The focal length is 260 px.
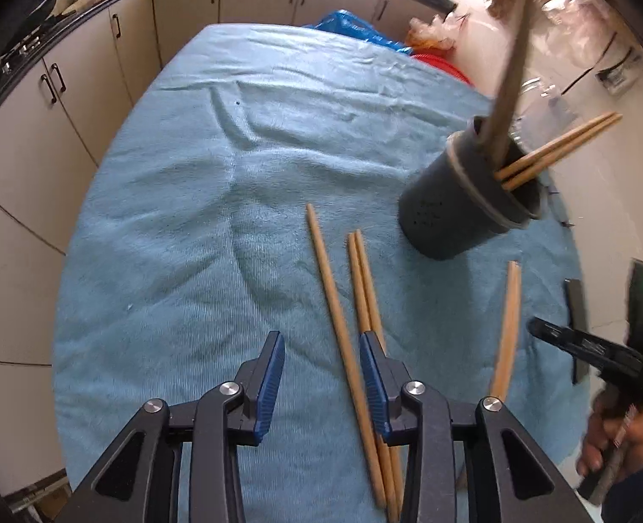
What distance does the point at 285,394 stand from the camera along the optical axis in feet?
0.48

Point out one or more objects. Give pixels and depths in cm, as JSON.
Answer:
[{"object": "dark grey utensil holder", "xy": [464, 200], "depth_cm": 14.1}, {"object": "blue cloth", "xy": [198, 200], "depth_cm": 17.4}]

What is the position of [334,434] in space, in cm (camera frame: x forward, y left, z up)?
(14.3, -0.8, -11.3)

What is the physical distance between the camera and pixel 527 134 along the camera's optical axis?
0.34 metres

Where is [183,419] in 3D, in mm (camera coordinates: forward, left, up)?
(62, 43, -49)

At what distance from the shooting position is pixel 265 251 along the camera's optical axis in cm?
17.3

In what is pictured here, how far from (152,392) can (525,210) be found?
0.840 ft

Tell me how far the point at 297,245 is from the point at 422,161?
168 millimetres

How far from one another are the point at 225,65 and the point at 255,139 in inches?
5.96

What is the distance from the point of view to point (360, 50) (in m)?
0.32

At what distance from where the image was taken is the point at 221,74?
228 mm

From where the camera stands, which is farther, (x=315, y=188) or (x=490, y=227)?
(x=315, y=188)

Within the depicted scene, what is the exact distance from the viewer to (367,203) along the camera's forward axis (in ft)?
0.68

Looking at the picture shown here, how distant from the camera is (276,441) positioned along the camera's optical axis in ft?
0.44

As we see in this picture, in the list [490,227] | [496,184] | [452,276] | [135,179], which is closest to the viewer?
[496,184]

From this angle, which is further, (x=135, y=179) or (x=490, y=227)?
(x=135, y=179)

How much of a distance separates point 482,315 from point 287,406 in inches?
7.27

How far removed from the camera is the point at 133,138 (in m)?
0.18
